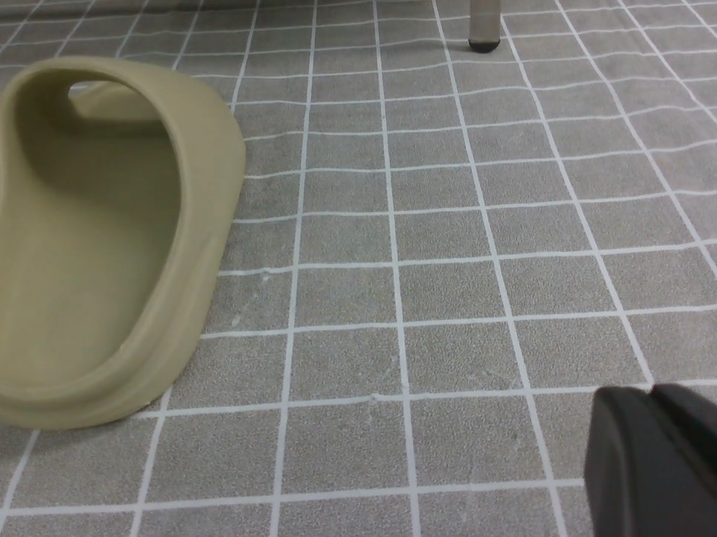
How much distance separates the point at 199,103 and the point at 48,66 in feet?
0.239

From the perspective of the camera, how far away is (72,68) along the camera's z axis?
0.323 m

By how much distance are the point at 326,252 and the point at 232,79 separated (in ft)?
0.641

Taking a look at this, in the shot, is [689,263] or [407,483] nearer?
[407,483]

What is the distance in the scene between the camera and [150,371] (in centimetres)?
26.8

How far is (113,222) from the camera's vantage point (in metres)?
0.346

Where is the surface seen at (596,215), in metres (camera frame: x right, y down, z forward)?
(0.121, -0.027, 0.343)

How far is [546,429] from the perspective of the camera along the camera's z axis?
0.253 metres

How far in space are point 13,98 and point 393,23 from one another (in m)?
0.292

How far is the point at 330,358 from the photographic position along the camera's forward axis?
28.5 centimetres

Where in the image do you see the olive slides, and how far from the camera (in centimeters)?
[96,246], 33.2 centimeters

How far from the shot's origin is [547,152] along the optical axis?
0.386 meters

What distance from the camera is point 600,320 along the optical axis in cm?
29.1

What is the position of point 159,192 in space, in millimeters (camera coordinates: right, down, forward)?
(-105, -40, 363)

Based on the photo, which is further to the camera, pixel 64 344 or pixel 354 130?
pixel 354 130

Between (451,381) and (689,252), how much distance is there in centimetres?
13.8

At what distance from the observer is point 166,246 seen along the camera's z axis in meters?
0.330

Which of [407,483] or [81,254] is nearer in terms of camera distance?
[407,483]
